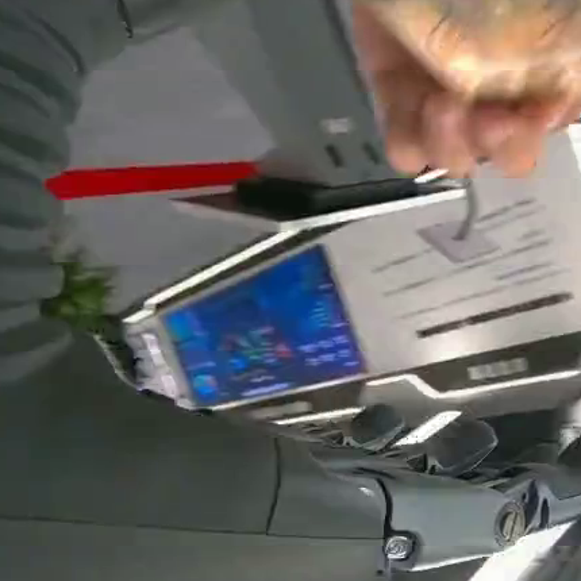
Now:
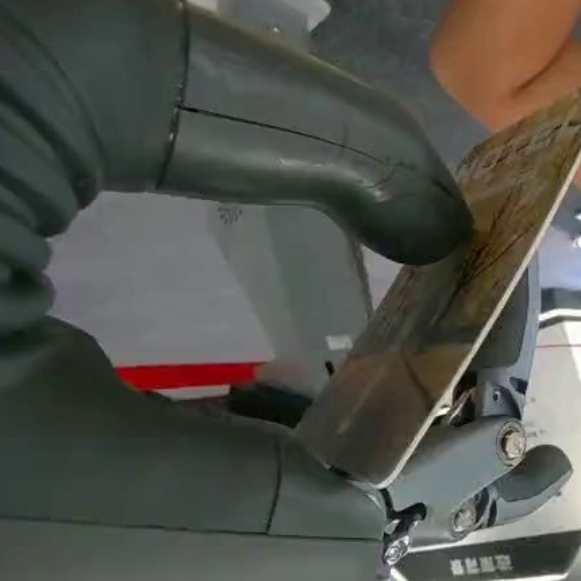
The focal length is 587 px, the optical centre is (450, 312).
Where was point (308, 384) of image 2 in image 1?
[313, 171]
